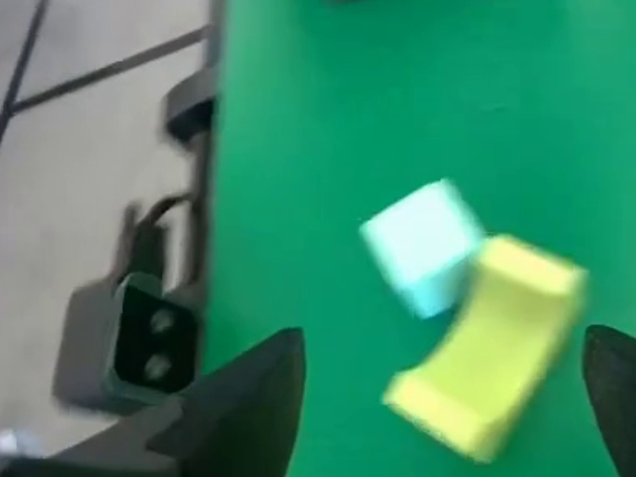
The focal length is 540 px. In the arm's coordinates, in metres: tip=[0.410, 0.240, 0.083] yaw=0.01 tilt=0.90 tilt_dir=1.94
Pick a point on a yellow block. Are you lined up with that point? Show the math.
Yellow block: pixel (462, 395)
Where the gripper would land if it went straight down: (509, 403)
Gap right in the image ≈ -0.012 m
Gap up in the image ≈ 0.002 m
Image right, in the arm's axes = (cos(yaw), sin(yaw)) = (cos(0.01), sin(0.01)) = (1.000, 0.010)
Image up, in the arm's axes = (-sin(yaw), cos(yaw)) = (-0.010, 1.000)
Move = gap right · image right + gap up · image up = -0.012 · (1.000, 0.010) + 0.002 · (-0.010, 1.000) = (-0.012, 0.002) m
Target = tip + move = (0.410, 0.240) + (-0.012, 0.002) = (0.398, 0.242) m
Length of the move = √((-0.012)² + 0.002²) = 0.012 m
Lined up (within 0.02 m)? 0.012 < 0.02, so yes
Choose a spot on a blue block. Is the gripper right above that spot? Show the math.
Blue block: pixel (423, 236)
Where the gripper would land if it went straight down: (509, 403)
Gap right in the image ≈ -0.019 m
Gap up in the image ≈ 0.051 m
Image right, in the arm's axes = (cos(yaw), sin(yaw)) = (cos(0.01), sin(0.01)) = (1.000, 0.010)
Image up, in the arm's axes = (-sin(yaw), cos(yaw)) = (-0.010, 1.000)
Move = gap right · image right + gap up · image up = -0.019 · (1.000, 0.010) + 0.051 · (-0.010, 1.000) = (-0.020, 0.051) m
Target = tip + move = (0.410, 0.240) + (-0.020, 0.051) = (0.390, 0.291) m
Length of the move = √((-0.020)² + 0.051²) = 0.055 m
Lined up (within 0.02 m)? 0.055 ≥ 0.02, so no
